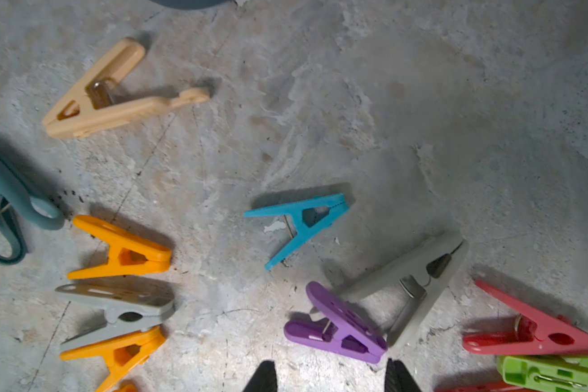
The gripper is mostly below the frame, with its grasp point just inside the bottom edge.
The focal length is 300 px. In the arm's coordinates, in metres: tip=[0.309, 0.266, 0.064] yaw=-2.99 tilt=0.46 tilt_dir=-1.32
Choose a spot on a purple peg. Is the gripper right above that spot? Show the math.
Purple peg: pixel (339, 335)
Spot straight below the gripper: (327, 325)
Error right in the image ≈ 0.005 m
Error up in the image ≈ -0.005 m
Image right, in the arm's axes = (cos(yaw), sin(yaw)) = (cos(-2.99), sin(-2.99)) = (-0.989, -0.151)
Image up, in the arm's axes = (-sin(yaw), cos(yaw)) = (0.151, -0.989)
Move = error right × image right + error up × image up = 0.005 × (-0.989, -0.151) + (-0.005) × (0.151, -0.989) = (-0.006, 0.004) m
Target = tip + move = (0.309, 0.266) + (-0.006, 0.004) = (0.303, 0.270) m
Distance to move = √((-0.006)² + 0.004²) = 0.007 m
Lined up (within 0.02 m)? 0.007 < 0.02, so yes
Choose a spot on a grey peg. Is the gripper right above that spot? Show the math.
Grey peg: pixel (133, 312)
Spot straight below the gripper: (327, 325)
Error right in the image ≈ -0.095 m
Error up in the image ≈ 0.001 m
Image right, in the arm's axes = (cos(yaw), sin(yaw)) = (cos(-2.99), sin(-2.99)) = (-0.989, -0.151)
Image up, in the arm's axes = (-sin(yaw), cos(yaw)) = (0.151, -0.989)
Move = error right × image right + error up × image up = -0.095 × (-0.989, -0.151) + 0.001 × (0.151, -0.989) = (0.094, 0.013) m
Target = tip + move = (0.309, 0.266) + (0.094, 0.013) = (0.403, 0.279) m
Distance to move = √(0.094² + 0.013²) = 0.095 m
Lined up (within 0.02 m)? 0.095 ≥ 0.02, so no
